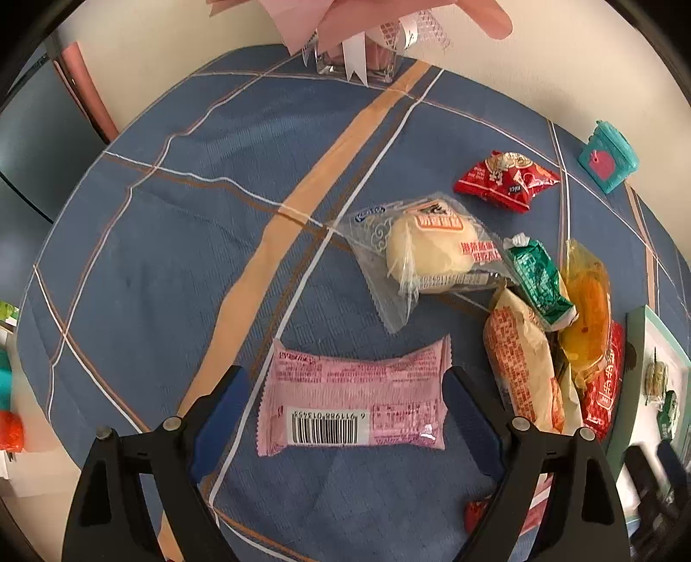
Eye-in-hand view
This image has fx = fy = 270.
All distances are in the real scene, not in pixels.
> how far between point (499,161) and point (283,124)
21 centimetres
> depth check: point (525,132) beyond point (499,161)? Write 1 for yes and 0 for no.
1
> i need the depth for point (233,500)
12 centimetres
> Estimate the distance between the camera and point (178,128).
23 centimetres
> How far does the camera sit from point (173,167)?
21 centimetres
